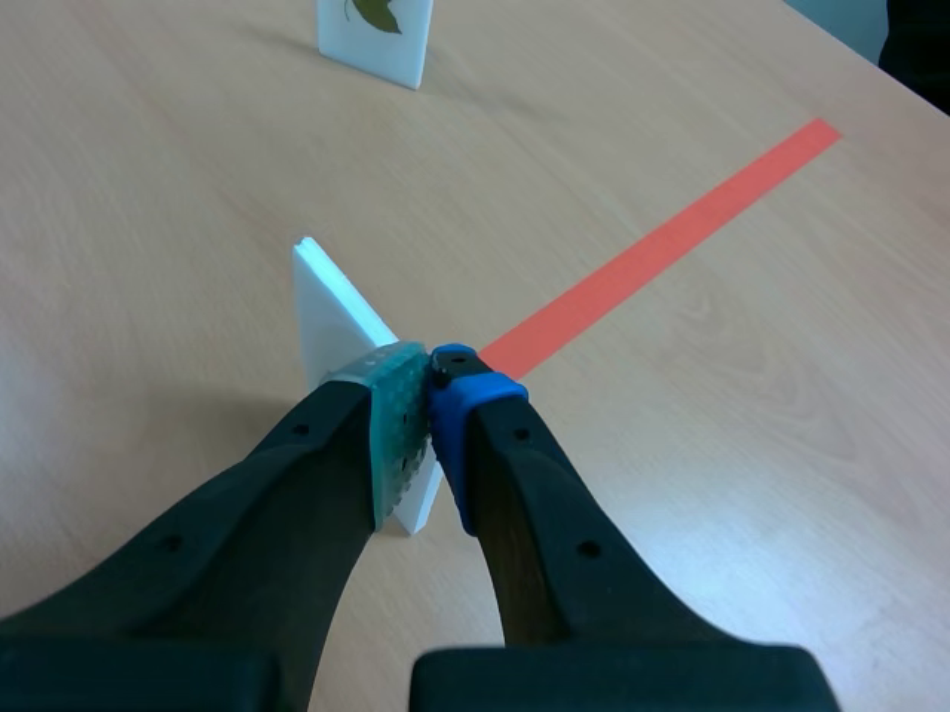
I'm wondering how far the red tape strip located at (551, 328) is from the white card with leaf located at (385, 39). 179 mm
